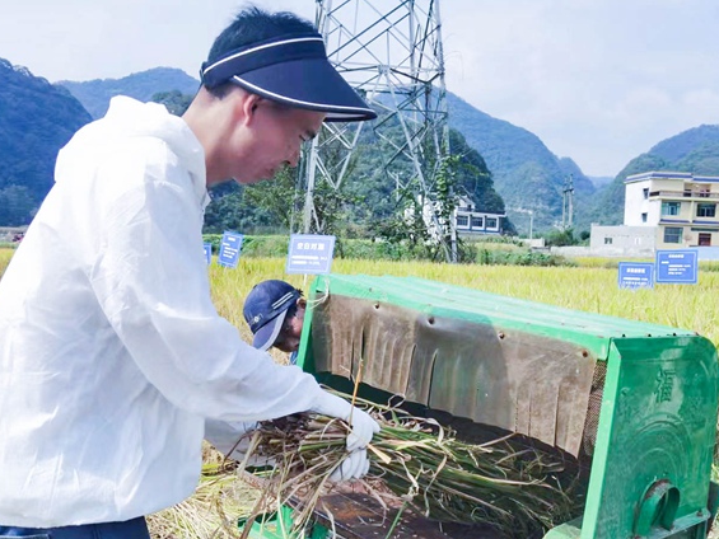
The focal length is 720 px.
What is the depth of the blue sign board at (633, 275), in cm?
644.9
